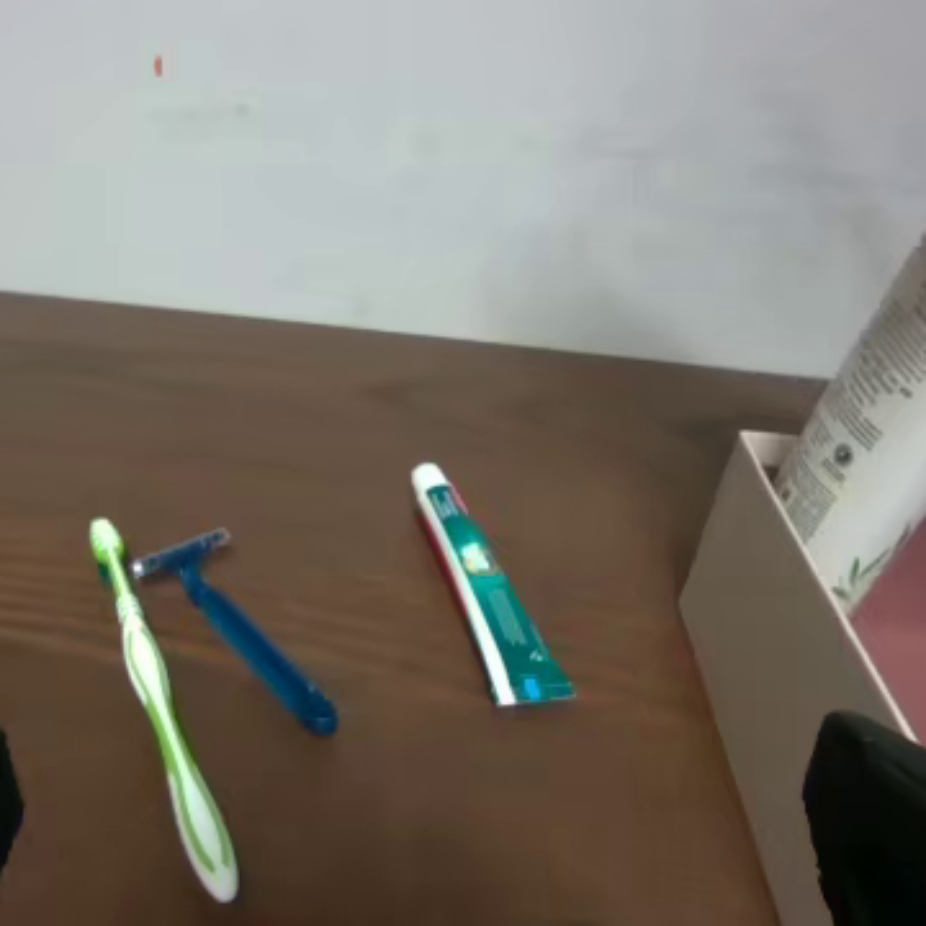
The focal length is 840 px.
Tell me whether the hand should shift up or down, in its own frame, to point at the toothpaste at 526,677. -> down
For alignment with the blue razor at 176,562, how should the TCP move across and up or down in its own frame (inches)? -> left: 3.7 inches and down: 5.1 inches
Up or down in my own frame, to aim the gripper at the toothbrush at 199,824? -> down
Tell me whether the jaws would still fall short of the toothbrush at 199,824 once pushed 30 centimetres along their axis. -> no
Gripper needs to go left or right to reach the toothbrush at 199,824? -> left
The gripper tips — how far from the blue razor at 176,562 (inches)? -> approx. 11.4 inches
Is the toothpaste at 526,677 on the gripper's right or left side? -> right
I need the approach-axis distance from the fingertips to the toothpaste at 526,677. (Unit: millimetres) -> approx. 182 millimetres
